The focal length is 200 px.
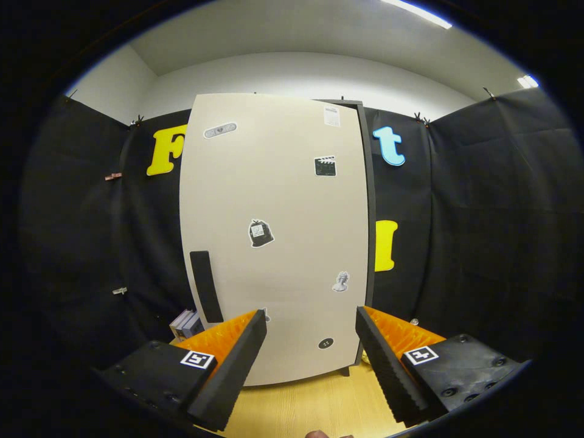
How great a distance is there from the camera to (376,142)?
84.8 centimetres

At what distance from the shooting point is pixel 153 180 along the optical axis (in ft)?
2.576

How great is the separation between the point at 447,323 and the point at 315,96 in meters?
1.521

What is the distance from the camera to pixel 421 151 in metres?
0.849

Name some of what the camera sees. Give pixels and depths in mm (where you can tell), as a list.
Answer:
- small square black-and-white marker tag (198, 359): 63 mm
- tall cream-coloured shoe cabinet door (280, 231): 308 mm
- light wooden floor (310, 401)
- black vertical bar handle (205, 286)
- black cloth booth wall (493, 213)
- white room wall (304, 76)

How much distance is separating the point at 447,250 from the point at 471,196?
33.3 cm

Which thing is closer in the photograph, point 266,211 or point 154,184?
point 266,211

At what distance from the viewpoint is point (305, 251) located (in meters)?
0.322

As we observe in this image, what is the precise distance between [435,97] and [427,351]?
165.2cm

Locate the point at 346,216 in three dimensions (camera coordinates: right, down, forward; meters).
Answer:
(0.096, -0.005, 0.343)

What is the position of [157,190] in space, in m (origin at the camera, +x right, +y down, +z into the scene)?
(-0.642, -0.160, 0.787)

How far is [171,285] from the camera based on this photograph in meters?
0.776

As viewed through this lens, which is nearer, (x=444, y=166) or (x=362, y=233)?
(x=362, y=233)

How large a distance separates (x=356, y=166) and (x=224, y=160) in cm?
23.3

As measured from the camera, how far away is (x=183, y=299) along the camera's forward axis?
2.565 ft

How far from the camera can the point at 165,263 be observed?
778 millimetres

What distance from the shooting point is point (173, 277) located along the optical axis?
0.779 metres

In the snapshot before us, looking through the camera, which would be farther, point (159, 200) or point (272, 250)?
point (159, 200)
